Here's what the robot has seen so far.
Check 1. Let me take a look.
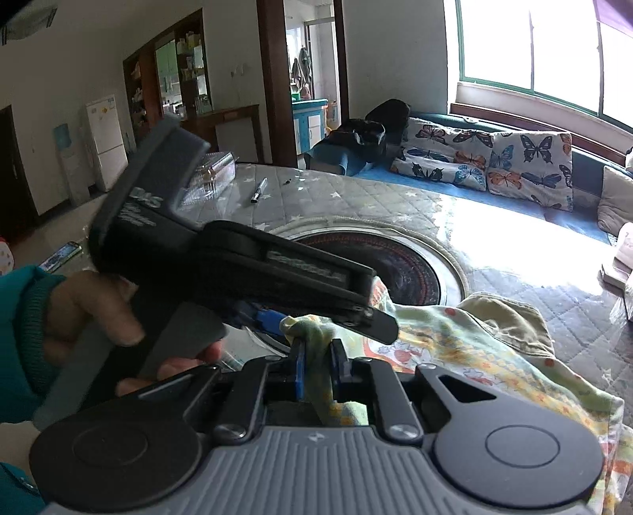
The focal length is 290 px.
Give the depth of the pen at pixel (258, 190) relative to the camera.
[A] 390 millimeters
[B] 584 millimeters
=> [B] 584 millimeters
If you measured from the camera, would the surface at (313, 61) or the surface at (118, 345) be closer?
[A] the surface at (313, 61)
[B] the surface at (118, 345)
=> [B] the surface at (118, 345)
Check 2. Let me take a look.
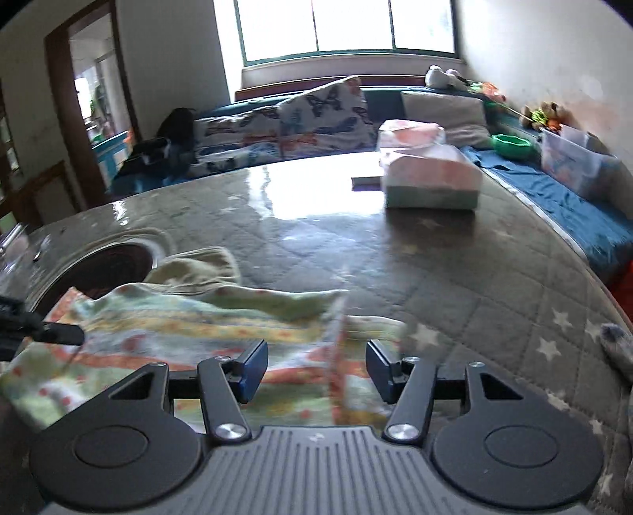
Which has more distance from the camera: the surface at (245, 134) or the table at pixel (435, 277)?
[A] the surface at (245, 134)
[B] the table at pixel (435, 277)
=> [A] the surface at (245, 134)
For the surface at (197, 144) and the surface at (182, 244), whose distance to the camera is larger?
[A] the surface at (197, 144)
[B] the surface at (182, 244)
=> [A] the surface at (197, 144)
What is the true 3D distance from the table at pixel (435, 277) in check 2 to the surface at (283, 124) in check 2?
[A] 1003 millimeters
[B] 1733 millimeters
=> [B] 1733 millimeters
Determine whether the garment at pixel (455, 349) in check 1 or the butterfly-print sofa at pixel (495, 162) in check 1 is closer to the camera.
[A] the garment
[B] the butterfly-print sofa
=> [A] the garment
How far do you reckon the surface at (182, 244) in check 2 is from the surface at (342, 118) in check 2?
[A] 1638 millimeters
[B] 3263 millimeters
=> [A] 1638 millimeters
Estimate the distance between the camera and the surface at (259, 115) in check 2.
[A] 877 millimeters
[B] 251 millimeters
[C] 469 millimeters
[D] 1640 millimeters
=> [D] 1640 millimeters
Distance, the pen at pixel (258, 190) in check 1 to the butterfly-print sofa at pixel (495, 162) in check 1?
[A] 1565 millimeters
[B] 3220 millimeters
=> [A] 1565 millimeters
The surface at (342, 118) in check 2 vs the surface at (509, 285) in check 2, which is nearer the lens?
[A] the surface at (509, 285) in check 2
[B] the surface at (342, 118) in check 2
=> [A] the surface at (509, 285) in check 2
